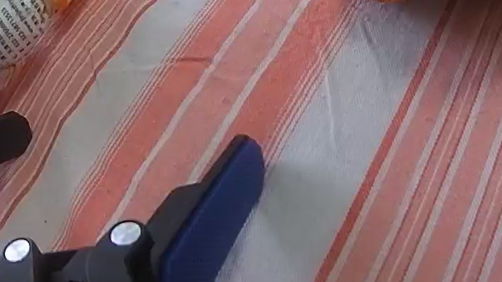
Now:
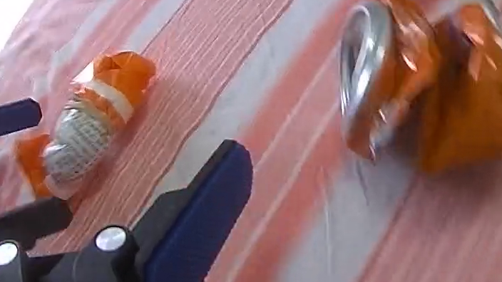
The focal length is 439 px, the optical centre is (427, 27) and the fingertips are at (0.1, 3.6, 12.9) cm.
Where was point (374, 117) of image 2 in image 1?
out of view
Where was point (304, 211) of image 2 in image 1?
[296, 82]
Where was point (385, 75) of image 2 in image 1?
out of view
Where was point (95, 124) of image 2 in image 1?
out of view
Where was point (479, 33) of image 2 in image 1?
out of view
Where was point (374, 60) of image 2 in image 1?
out of view
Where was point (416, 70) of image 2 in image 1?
out of view
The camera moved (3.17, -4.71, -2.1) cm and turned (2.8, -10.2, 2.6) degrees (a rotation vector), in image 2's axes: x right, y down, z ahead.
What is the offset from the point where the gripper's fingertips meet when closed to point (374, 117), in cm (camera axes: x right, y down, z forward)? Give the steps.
In image 1: out of view, so can't triangulate
Estimated depth ≈ 13.5 cm
Right of the camera = (x - centre x) · depth / focal length = (374 - 427) · 13.5 / 439 = -1.6 cm
Down from the camera = (y - centre y) · depth / focal length = (117 - 27) · 13.5 / 439 = 2.8 cm
Offset = (right, down, depth) - fingertips = (-1.6, 2.8, 13.5) - (0.1, 3.6, 12.9) = (-1.7, -0.8, 0.6) cm
Between the fingers? maybe
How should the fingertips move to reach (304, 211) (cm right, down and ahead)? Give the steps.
In image 1: (296, 82)
Lens distortion: too large to triangulate
Estimated depth ≈ 15.4 cm
Right of the camera ≈ -4.7 cm
Down from the camera ≈ 7.1 cm
Offset = (right, down, depth) - fingertips = (-4.7, 7.1, 15.4) - (0.1, 3.6, 12.9) = (-4.8, 3.5, 2.5) cm
Between the fingers? no
